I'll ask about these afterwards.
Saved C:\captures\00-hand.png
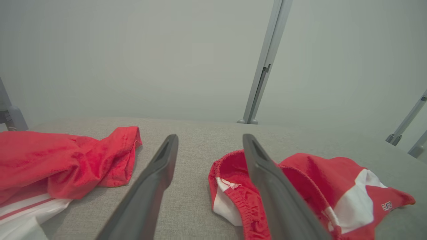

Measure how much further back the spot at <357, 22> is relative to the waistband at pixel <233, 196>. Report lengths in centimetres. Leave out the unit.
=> 43.9
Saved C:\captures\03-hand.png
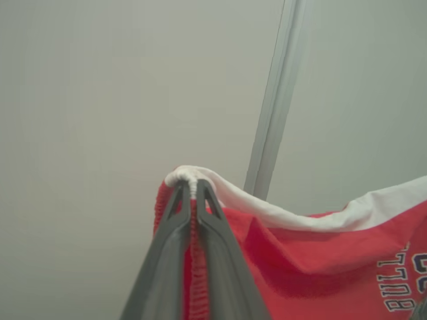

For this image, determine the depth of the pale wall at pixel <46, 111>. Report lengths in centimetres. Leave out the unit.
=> 30.2
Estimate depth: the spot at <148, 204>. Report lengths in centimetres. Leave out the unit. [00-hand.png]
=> 6.2
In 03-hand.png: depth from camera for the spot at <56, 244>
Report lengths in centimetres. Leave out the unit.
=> 34.5
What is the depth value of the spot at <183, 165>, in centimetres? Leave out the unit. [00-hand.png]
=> 28.1
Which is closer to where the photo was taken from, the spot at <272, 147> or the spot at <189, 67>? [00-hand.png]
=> spot at <272, 147>
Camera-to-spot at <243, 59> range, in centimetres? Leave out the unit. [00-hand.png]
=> 65.4
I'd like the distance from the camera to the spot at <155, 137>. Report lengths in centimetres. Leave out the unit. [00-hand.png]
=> 34.9
